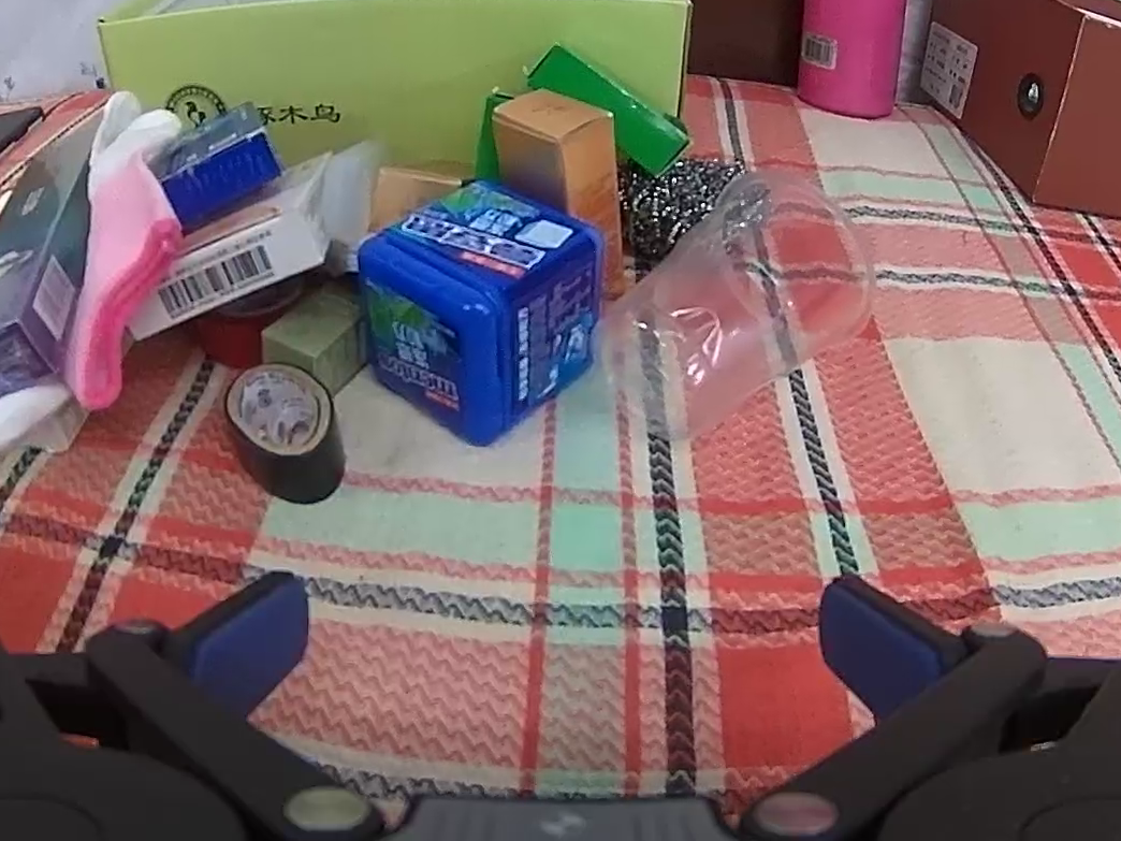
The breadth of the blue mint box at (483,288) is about 8.0 centimeters.
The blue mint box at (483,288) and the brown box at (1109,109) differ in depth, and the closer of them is the blue mint box.
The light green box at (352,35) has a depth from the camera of 31.2 centimeters.
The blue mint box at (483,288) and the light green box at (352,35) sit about 17.6 centimeters from each other.
